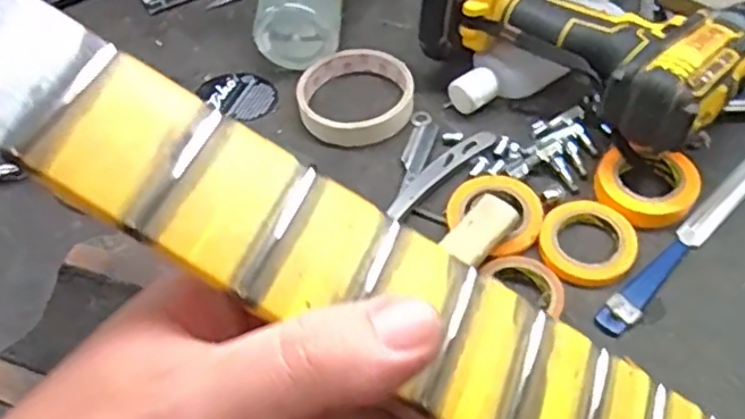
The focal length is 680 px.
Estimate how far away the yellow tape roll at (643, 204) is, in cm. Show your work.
Edges: (592, 187), (702, 187)
Actual span ≈ 7.0 cm
Span in pixels = 702 − 592 = 110 px
Depth = focal length × actual span / span in pixels = 680 × 7.0 / 110 = 43.3 cm
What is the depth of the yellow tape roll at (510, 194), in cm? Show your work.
Edges: (445, 215), (544, 215)
Actual span ≈ 6.3 cm
Span in pixels = 544 − 445 = 99 px
Depth = focal length × actual span / span in pixels = 680 × 6.3 / 99 = 43.3 cm
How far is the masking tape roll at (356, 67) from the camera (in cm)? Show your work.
Edges: (295, 97), (413, 97)
Actual span ≈ 8.7 cm
Span in pixels = 413 − 295 = 118 px
Depth = focal length × actual span / span in pixels = 680 × 8.7 / 118 = 50.1 cm
